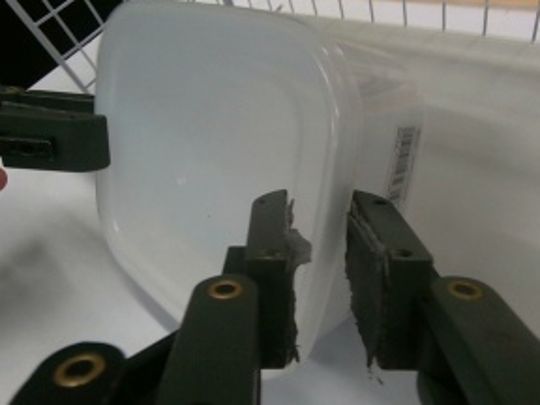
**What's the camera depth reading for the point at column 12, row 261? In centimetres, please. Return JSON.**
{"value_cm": 27.3}

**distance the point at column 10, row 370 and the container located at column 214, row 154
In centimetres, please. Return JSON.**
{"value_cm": 17.9}

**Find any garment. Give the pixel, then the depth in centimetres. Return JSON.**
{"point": null, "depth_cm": null}

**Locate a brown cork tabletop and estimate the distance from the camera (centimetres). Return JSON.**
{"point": null, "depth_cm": null}

